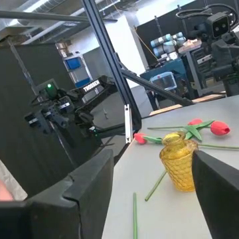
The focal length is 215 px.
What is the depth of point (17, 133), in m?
2.141
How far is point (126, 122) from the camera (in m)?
0.786
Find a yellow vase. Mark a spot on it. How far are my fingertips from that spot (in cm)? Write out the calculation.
Where the fingertips would meet: pixel (155, 157), depth ~ 10.9 cm
Yellow vase: pixel (179, 159), depth ~ 36.4 cm
Forward = object depth - fingertip depth = 36.4 - 10.9 = 25.5 cm
Right of the fingertips ~ 6.6 cm
Down from the fingertips ~ 4.8 cm
Distance = sqrt(forward**2 + right**2 + down**2) = sqrt(25.5**2 + 6.6**2 + 4.8**2) = 26.8 cm
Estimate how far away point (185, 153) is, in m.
0.368
